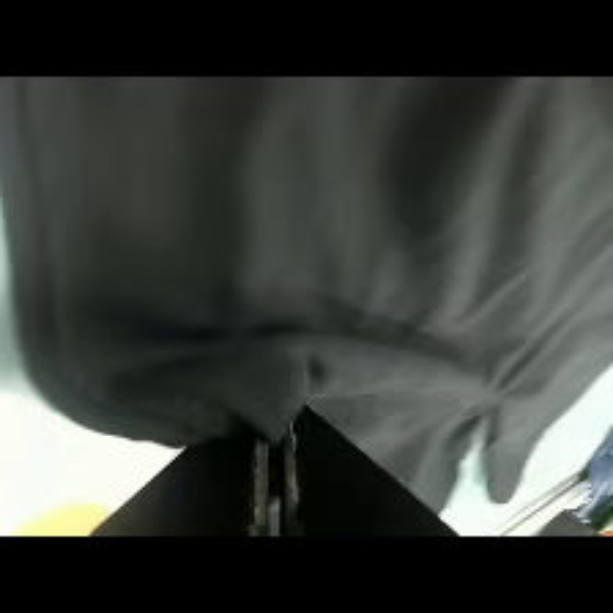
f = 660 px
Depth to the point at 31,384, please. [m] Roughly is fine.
About 0.14 meters
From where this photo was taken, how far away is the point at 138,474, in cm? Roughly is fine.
About 18 centimeters
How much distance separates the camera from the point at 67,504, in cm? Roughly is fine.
About 17 centimeters
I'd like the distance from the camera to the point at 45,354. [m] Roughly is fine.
About 0.14 meters
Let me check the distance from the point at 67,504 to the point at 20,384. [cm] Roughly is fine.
About 5 centimeters
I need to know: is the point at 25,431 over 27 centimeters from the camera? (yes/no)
No
